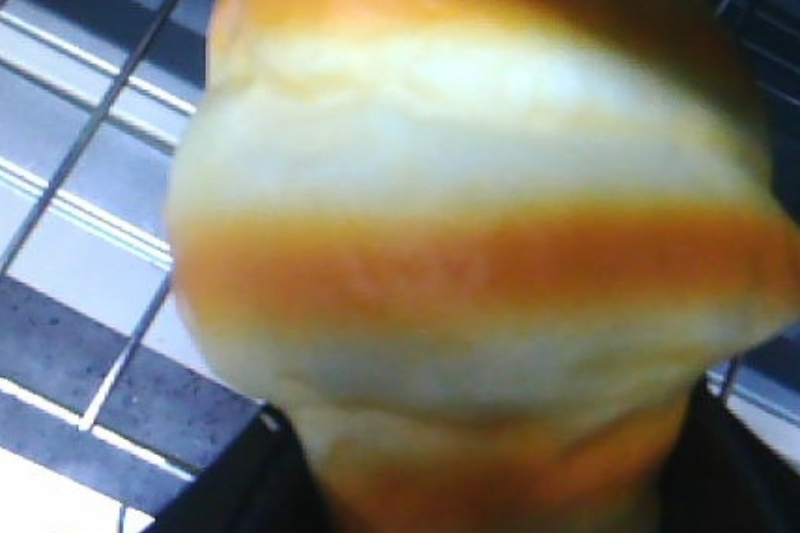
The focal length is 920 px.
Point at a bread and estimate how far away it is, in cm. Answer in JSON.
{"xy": [477, 223], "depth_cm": 7.9}
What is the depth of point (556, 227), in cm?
8.0
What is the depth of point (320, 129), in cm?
8.3
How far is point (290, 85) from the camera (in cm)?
8.5
